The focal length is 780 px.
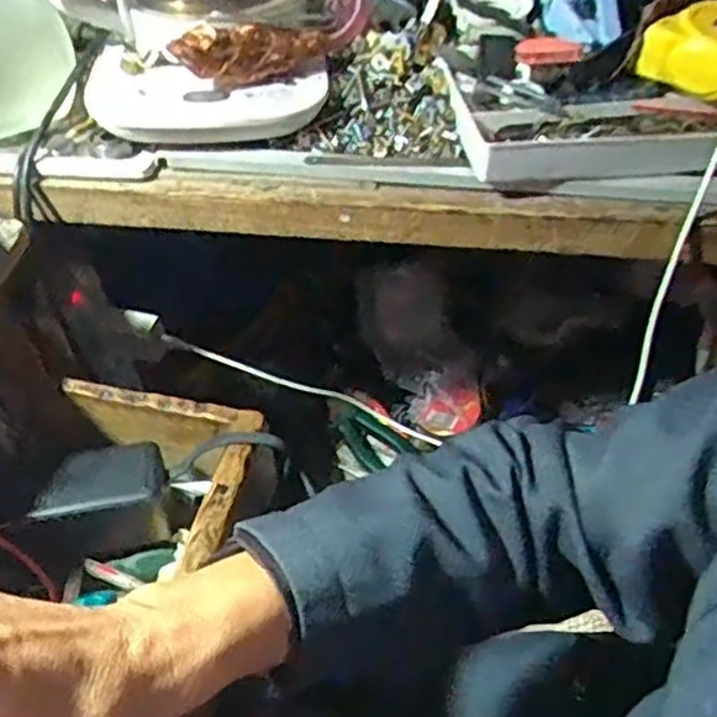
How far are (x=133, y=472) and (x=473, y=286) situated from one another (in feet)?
1.49

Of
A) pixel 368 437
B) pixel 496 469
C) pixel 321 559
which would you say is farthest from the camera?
pixel 368 437

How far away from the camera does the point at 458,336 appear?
84.6 cm

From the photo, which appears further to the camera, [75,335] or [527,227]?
[75,335]

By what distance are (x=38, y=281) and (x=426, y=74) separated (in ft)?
1.06

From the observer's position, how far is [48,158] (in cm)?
53.7

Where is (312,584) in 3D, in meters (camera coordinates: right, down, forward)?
(-0.020, 0.099, 0.338)

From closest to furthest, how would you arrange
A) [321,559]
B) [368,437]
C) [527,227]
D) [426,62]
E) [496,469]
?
[321,559] → [496,469] → [527,227] → [426,62] → [368,437]

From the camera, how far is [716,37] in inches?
19.85

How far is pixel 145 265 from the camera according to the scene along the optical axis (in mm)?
775

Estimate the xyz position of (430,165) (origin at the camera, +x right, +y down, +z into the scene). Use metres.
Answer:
(0.047, -0.127, 0.525)

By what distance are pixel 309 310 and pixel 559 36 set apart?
14.90 inches

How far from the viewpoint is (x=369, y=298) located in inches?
33.54

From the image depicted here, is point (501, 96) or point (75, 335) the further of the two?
point (75, 335)

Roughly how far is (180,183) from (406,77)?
17.7cm

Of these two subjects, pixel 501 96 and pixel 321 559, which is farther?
pixel 501 96

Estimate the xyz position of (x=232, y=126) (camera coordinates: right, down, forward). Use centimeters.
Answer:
(-8.5, -15.5, 52.6)

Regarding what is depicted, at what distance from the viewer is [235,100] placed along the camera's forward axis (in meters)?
0.54

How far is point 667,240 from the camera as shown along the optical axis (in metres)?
0.50

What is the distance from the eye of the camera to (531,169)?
0.50 metres

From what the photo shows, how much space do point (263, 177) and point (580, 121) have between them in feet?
0.68

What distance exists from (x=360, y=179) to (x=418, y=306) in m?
0.34

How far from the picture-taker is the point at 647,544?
35.1 cm
